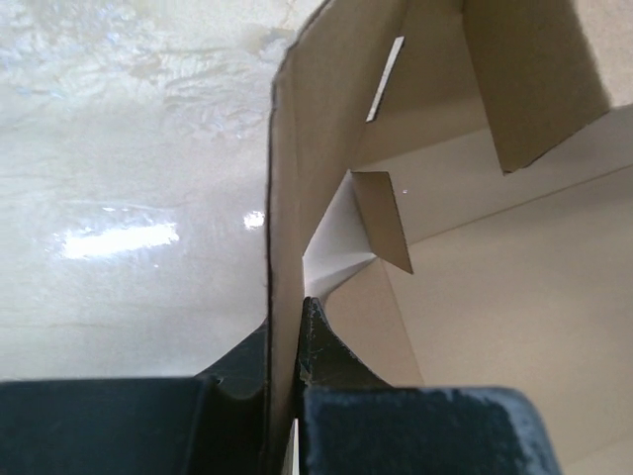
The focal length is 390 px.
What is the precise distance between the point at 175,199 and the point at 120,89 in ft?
0.247

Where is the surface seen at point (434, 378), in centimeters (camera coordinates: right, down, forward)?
(6.8, 8.4, 23.4)

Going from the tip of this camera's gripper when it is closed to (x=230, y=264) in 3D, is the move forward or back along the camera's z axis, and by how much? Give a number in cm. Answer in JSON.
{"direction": "forward", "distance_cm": 8.9}

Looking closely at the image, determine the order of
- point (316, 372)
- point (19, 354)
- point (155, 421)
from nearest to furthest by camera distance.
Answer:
point (155, 421)
point (316, 372)
point (19, 354)

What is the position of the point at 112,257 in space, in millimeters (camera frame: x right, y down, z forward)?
(-124, 10, 226)

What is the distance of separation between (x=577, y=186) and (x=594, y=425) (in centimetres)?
15.1

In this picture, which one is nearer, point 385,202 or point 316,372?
point 316,372

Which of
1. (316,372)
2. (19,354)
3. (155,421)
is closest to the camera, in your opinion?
(155,421)

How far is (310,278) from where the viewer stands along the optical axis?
24.1 cm

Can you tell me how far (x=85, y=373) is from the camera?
0.716 ft

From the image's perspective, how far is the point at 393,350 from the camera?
231 millimetres

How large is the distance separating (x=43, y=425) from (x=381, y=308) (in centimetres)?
21.0

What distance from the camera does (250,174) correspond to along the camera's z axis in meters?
0.245

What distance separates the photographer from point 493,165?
0.780 feet

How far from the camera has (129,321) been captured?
22.4cm

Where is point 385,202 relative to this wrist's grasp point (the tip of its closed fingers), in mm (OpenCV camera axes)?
(45, -47, 77)

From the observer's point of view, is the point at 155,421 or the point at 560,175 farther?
the point at 560,175

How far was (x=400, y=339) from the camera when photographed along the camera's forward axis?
0.231 meters

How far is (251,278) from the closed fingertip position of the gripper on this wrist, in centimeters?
9.7

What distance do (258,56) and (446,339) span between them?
215 millimetres

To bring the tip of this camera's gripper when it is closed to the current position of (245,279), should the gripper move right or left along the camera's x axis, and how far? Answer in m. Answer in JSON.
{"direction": "left", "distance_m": 0.039}

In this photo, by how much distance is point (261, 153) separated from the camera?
247 mm

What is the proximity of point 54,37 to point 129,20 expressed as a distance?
0.143 feet

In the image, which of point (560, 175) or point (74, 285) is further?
point (560, 175)

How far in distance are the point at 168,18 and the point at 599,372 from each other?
1.156 ft

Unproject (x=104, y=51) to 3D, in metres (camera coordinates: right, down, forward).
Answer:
(-0.134, -0.116, 0.233)

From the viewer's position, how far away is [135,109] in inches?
9.23
